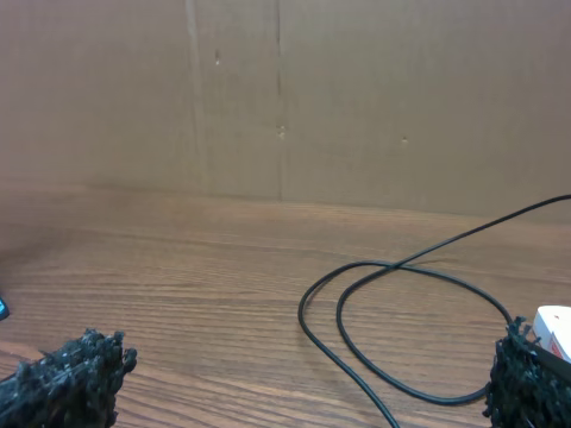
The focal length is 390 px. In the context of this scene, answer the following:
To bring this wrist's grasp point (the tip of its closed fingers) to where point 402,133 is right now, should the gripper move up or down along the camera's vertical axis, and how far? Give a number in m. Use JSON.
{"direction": "up", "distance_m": 0.156}

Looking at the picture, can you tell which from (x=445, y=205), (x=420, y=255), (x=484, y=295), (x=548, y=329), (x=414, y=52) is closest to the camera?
(x=548, y=329)

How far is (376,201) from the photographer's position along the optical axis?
623 millimetres

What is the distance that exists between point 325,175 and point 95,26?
43.6 cm

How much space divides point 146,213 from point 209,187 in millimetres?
116

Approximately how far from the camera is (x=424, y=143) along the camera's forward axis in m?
0.568

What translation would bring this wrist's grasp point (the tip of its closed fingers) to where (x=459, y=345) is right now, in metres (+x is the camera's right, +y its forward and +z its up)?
(0.154, 0.250, -0.087)

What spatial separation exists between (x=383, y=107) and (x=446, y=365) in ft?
1.235

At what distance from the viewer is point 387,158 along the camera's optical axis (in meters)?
0.592

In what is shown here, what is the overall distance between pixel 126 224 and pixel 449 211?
1.642 feet

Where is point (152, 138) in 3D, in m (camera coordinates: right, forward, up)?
(-0.228, 0.683, 0.131)

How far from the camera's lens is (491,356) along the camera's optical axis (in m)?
0.331

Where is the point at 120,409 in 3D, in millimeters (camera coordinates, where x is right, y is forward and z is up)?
(-126, 303, -150)

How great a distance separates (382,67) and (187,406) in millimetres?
482

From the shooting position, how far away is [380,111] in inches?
22.34

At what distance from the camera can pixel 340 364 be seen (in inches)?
12.68

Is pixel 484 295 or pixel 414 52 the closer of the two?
pixel 484 295

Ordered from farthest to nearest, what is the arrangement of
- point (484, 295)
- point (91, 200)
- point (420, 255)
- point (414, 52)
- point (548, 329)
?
point (91, 200), point (414, 52), point (420, 255), point (484, 295), point (548, 329)

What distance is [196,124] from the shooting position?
653 millimetres

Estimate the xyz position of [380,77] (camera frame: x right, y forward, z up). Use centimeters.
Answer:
(13.7, 55.0, 19.7)

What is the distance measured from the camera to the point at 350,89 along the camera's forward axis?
0.568 m

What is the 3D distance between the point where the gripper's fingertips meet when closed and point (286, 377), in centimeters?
24.9

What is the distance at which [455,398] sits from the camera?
0.291 m

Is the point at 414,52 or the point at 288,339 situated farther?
the point at 414,52

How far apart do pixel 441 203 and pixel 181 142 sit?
445mm

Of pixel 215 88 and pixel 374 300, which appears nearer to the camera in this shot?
pixel 374 300

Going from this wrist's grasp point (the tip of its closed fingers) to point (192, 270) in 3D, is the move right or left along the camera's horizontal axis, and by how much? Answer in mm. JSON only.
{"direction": "left", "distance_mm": 118}
